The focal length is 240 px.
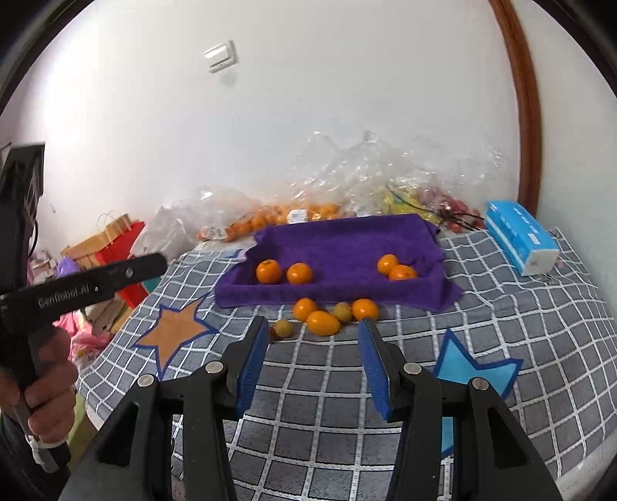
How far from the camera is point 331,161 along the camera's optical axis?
525 mm

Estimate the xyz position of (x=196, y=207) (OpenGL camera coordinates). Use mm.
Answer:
(-263, 125, -481)

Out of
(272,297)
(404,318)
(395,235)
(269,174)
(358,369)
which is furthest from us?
(269,174)

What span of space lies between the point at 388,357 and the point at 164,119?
33.42 inches

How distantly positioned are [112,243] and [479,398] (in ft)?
3.211

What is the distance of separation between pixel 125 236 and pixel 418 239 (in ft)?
3.003

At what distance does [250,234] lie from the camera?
23.70 inches

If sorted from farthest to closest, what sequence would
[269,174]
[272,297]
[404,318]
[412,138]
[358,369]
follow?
[269,174] > [412,138] > [272,297] > [404,318] > [358,369]

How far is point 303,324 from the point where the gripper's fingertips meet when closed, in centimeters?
19.8

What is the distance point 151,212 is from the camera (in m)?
0.762

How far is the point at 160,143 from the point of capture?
59.8 cm

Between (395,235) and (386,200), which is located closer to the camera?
(395,235)

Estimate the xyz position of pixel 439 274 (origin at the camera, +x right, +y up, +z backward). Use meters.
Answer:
(0.172, -0.017, -0.292)

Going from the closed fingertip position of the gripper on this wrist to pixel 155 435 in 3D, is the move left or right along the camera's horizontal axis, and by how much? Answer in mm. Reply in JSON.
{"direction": "left", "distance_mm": 46}

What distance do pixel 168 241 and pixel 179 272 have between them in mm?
193

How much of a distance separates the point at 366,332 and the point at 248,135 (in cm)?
62.2

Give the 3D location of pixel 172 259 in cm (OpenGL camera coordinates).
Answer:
(-44.8, 1.0, -66.3)

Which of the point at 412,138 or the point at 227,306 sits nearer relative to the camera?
the point at 227,306

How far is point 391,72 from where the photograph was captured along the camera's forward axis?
15.91 inches

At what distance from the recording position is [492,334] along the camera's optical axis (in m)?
0.215

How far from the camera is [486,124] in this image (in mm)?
409

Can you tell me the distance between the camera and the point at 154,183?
0.687 meters

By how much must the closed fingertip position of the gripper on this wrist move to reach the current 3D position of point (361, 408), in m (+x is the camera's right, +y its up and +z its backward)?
(0.046, -0.108, -0.070)

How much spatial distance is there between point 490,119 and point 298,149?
52.8 centimetres

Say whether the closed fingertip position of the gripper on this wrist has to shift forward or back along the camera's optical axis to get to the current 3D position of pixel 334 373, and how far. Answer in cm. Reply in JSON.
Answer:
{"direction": "forward", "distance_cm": 11.6}

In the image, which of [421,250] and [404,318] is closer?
[404,318]

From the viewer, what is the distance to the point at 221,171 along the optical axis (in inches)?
24.79
